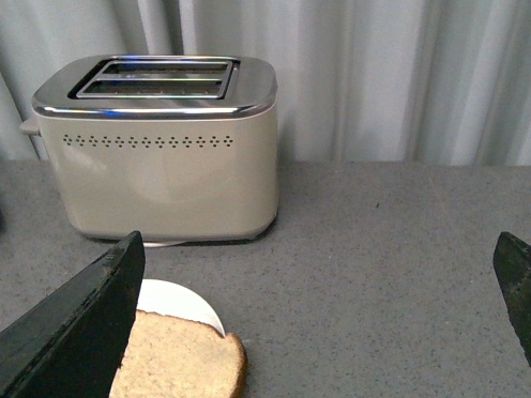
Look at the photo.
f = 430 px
In the image from the wrist camera, what shift lines the gripper up on the bread, in centimeters? Tell me briefly. Shift 9.2 centimetres left and 26.1 centimetres down.
What's the forward offset of the toaster from the fingertips along the tool axis, in centimeters? Tell me briefly. Looks like 28.8 centimetres.
What's the lateral misalignment of the toaster relative to the jaws, in centimeters? Tell me briefly. 12.0 centimetres left to line up with the toaster.
